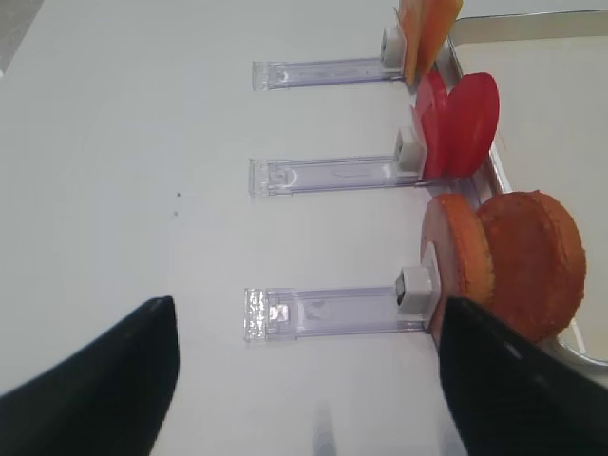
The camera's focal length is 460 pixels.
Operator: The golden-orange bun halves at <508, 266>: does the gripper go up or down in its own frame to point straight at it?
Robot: Down.
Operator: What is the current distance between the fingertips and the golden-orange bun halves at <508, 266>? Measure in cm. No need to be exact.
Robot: 20 cm.
